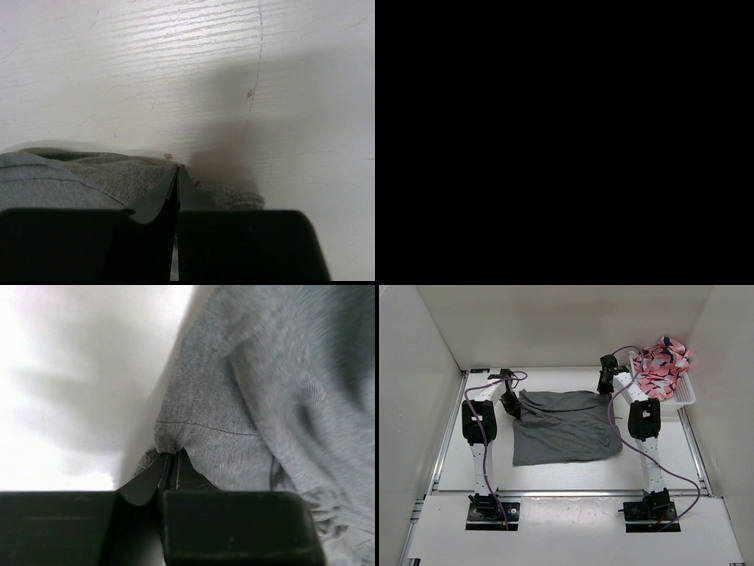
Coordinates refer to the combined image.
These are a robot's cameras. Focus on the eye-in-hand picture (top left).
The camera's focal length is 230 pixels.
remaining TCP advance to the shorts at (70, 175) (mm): 10
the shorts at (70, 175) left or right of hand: left
